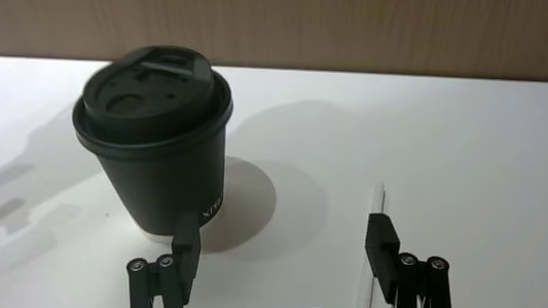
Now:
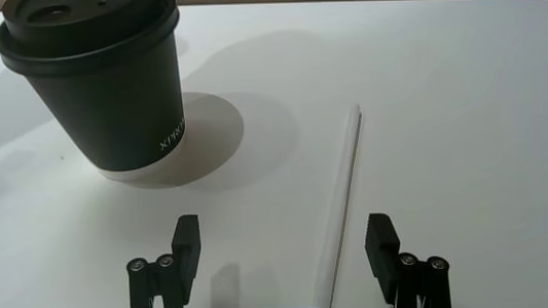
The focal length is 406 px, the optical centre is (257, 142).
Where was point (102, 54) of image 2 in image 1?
[169, 144]
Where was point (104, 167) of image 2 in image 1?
[149, 231]
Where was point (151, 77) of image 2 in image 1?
[206, 160]
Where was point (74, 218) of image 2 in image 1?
[119, 277]
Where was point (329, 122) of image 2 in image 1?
[355, 197]
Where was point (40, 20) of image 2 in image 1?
[116, 108]
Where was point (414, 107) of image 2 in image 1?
[435, 187]
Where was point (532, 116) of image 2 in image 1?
[544, 204]
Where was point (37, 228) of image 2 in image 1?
[84, 285]
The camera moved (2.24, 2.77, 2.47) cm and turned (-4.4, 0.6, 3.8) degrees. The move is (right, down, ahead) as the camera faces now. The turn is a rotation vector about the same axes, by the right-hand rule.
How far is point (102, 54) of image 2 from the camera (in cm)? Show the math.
Same point in image 1: (169, 144)
Lens distortion: small
Corrected for the turn = (169, 144) rotated by (4.4, -0.6, -3.8) degrees = (164, 119)
Parallax in y = 119 - 54 = 65 px
Pixels from centre = 119 - 142 = -23 px
Depth = (focal length * move down - pixels from centre * move ahead) / parallax = (406 * 2.77 - (-23) * 2.47) / 65 = (1124.62 - (-56.81)) / 65 = 1181.43 / 65 = 18.2 cm
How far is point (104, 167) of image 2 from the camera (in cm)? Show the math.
Same point in image 1: (149, 231)
Lens distortion: small
Corrected for the turn = (149, 231) rotated by (4.4, -0.6, -3.8) degrees = (151, 206)
Parallax in x = 151 - 104 = 47 px
Pixels from centre = 151 - 257 = -106 px
Depth = (focal length * move right - pixels from centre * move ahead) / parallax = (406 * 2.24 - (-106) * 2.47) / 47 = (909.44 - (-261.82)) / 47 = 1171.26 / 47 = 24.9 cm
